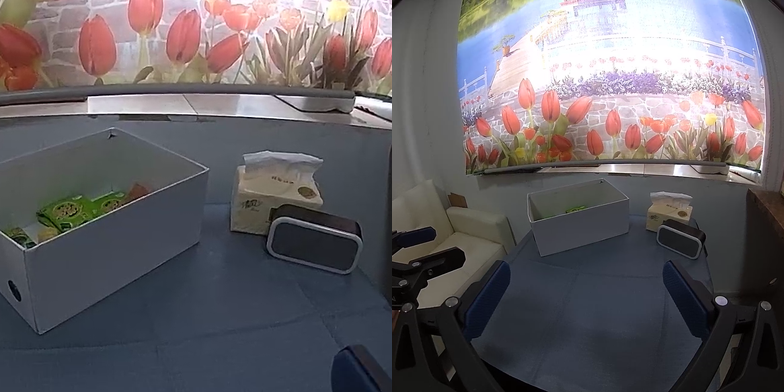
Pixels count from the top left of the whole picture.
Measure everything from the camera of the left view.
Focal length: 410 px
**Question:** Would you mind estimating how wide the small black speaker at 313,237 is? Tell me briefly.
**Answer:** Approximately 8.2 centimetres.

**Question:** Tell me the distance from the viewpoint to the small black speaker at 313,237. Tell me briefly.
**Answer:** It's about 55.7 centimetres away.

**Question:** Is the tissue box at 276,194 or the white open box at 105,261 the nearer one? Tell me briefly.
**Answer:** The white open box is in front.

